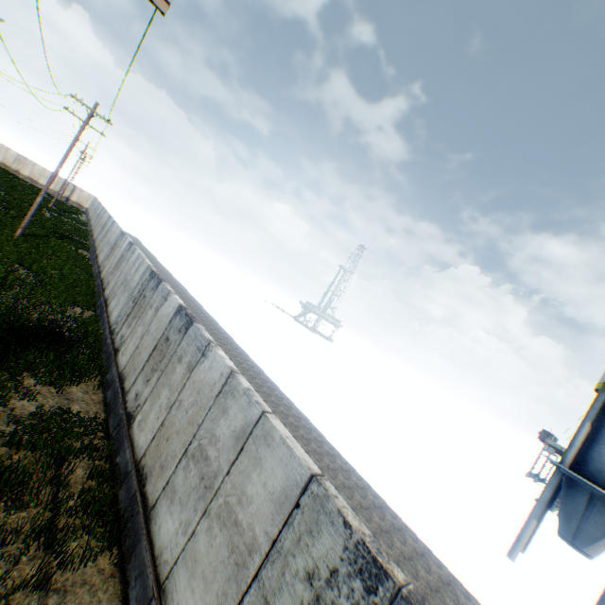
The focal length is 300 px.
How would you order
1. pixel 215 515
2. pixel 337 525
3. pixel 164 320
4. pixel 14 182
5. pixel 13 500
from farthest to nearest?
1. pixel 14 182
2. pixel 164 320
3. pixel 13 500
4. pixel 215 515
5. pixel 337 525

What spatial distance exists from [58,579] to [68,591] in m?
0.34

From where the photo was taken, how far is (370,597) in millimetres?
2607

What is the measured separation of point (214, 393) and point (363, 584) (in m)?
3.55

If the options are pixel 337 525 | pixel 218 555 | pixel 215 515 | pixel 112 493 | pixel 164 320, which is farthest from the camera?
pixel 164 320

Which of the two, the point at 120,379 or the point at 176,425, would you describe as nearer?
the point at 176,425

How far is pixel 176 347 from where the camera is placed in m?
7.20

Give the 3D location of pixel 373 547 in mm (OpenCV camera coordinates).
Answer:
(659, 2265, 2793)

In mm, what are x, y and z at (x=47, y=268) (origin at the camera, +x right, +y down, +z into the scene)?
(-13765, -1813, 16344)

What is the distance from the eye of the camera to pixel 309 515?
3273 mm

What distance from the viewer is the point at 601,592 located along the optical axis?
46.5ft

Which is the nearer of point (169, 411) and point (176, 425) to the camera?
point (176, 425)

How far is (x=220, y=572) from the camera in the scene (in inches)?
148

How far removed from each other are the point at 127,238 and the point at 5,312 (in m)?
8.26

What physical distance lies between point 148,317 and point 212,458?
610cm

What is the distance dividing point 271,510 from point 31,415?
6.84m

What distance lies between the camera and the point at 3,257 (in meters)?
14.1

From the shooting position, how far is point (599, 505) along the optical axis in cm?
1357

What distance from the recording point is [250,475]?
13.3 feet

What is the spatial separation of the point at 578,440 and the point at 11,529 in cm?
2087

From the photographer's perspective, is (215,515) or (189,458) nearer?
(215,515)

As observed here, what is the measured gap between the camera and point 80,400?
27.9 feet

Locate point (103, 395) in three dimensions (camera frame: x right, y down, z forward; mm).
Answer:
(-6080, 2845, 9242)
